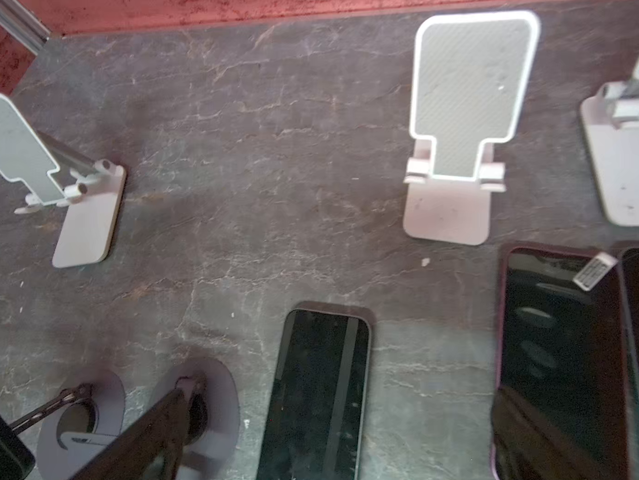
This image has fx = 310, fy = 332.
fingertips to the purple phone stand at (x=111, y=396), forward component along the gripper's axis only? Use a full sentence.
In the gripper's forward direction, the gap from the tips to the purple phone stand at (x=111, y=396) measures 11.8 cm.
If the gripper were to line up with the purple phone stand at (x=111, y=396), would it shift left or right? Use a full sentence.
Aligning the TCP with the purple phone stand at (x=111, y=396) requires a shift to the left.
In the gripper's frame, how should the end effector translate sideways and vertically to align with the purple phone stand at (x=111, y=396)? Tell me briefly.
You'd move 19.6 cm left and 15.1 cm down.
